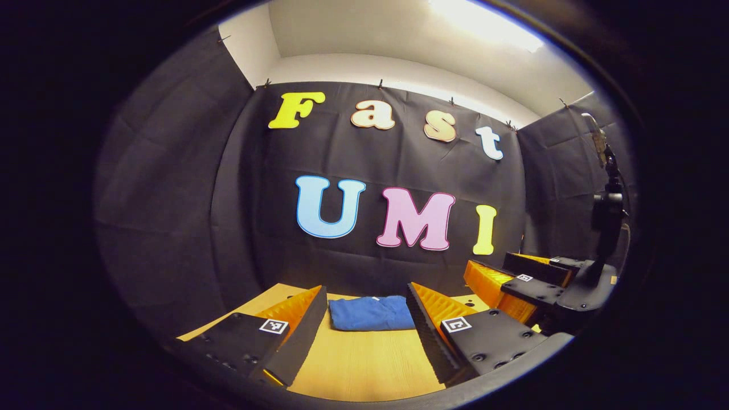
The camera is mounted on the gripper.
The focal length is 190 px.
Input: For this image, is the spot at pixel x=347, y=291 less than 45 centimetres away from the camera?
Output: no
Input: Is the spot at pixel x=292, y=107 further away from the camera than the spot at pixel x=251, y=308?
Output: yes
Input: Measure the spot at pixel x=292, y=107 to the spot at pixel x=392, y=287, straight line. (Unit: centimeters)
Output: 123.5
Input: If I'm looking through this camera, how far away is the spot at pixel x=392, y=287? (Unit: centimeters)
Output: 81.1
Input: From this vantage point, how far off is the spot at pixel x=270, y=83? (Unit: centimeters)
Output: 85.4
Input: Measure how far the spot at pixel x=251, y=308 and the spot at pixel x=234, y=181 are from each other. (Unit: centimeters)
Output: 68.8
